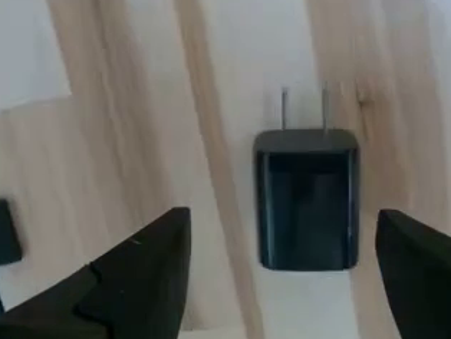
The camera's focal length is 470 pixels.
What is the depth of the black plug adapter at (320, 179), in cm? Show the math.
Real span ≈ 2.9 cm
Endpoints: (256, 179), (358, 179)
Span in pixels = 358 - 256 = 102 px
Distance from the camera = focal length * real span / span in pixels = 470 * 2.9 / 102 = 13.4 cm
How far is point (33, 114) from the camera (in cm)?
16.8
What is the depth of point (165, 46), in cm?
15.8
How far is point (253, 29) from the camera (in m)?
0.154
